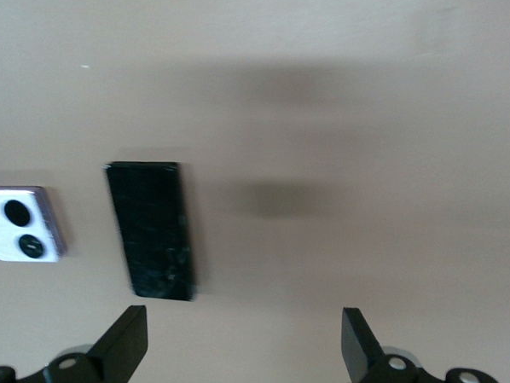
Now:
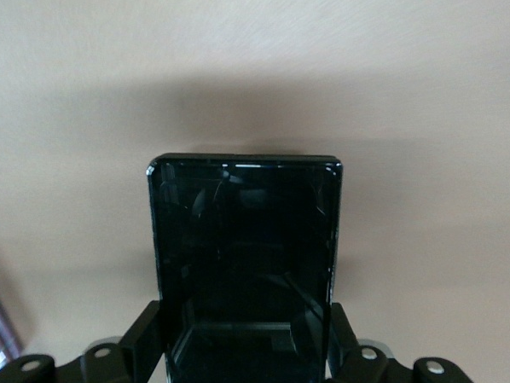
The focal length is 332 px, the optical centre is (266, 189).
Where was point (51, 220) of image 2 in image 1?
[86, 179]
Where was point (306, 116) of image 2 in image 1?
[217, 142]
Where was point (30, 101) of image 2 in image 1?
[82, 119]
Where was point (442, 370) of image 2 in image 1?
on the gripper
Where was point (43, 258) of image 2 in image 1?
[80, 198]
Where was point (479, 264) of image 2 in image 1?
[314, 232]
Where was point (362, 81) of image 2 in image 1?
[245, 128]
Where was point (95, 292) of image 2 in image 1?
[106, 220]
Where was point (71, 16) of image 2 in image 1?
[105, 83]
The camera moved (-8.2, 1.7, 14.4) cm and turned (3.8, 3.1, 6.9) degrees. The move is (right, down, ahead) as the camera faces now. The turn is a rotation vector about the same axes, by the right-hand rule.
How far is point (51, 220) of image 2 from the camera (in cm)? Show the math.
Same point in image 1: (86, 179)
Lens distortion: small
Corrected for the turn = (86, 179) rotated by (-3.8, -3.1, -6.9) degrees = (63, 225)
Disparity in x = 63 - 51 = 12 px
Pixels from centre = 63 - 266 = -203 px
Depth = (focal length · move right - pixels from centre · move ahead) / disparity = (332 · (-8.2) - (-203) · 14.4) / 12 = (-2722.4 - (-2923.2)) / 12 = 200.8 / 12 = 16.7 cm
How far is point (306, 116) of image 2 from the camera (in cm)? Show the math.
Same point in image 1: (217, 142)
Lens distortion: small
Corrected for the turn = (217, 142) rotated by (-3.8, -3.1, -6.9) degrees = (195, 171)
Disparity in x = 195 - 306 = -111 px
Pixels from centre = 195 - 266 = -71 px
Depth = (focal length · move right - pixels from centre · move ahead) / disparity = (332 · (-8.2) - (-71) · 14.4) / (-111) = (-2722.4 - (-1022.4)) / (-111) = -1700 / (-111) = 15.3 cm
